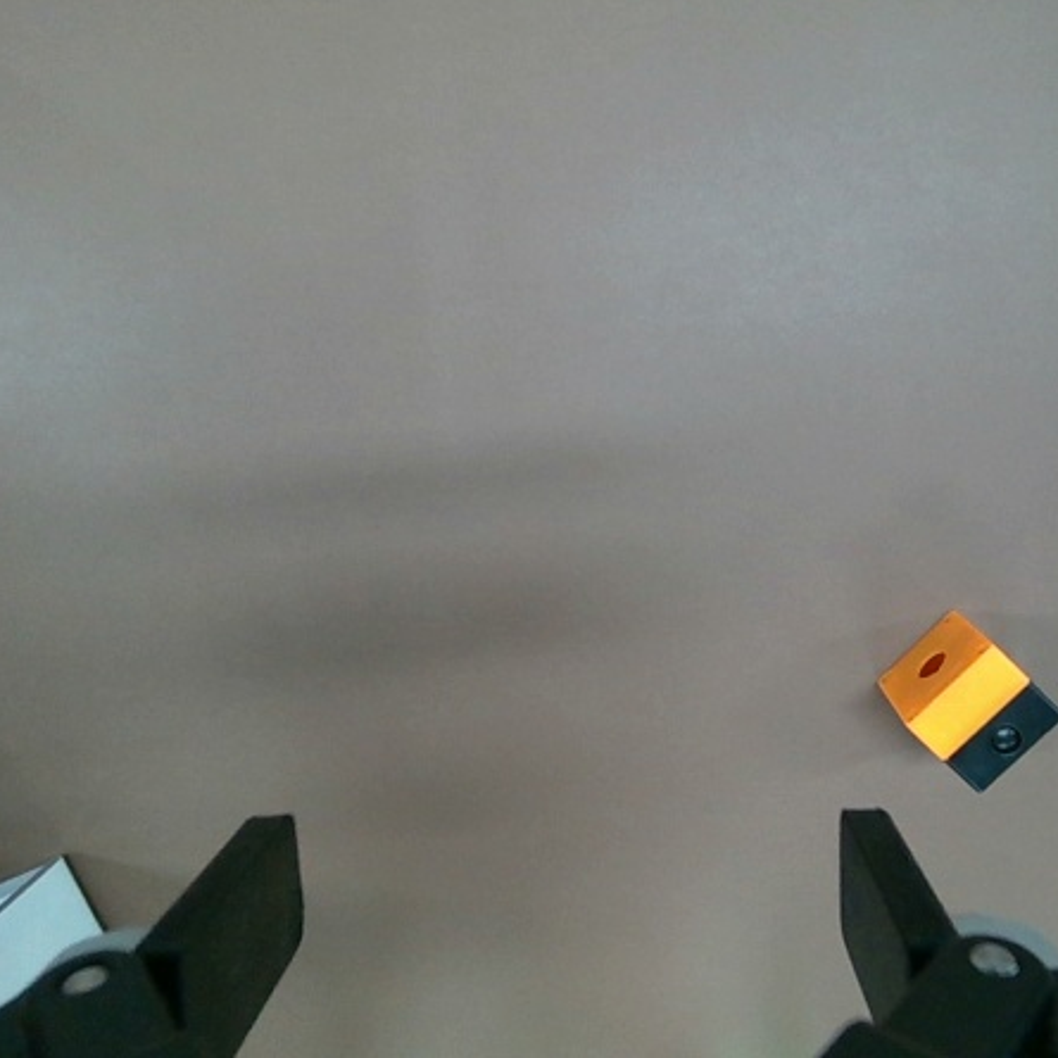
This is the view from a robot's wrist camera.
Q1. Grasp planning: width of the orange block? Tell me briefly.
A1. The orange block is approximately 2.8 in in width.

